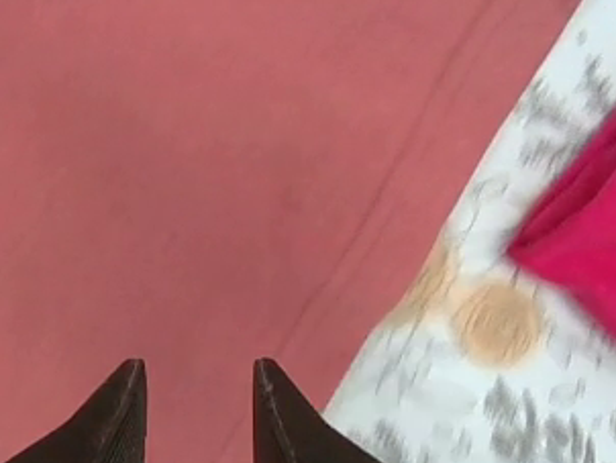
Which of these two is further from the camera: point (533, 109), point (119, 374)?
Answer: point (533, 109)
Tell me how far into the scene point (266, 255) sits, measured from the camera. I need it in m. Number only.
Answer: 0.256
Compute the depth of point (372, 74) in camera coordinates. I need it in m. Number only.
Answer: 0.255
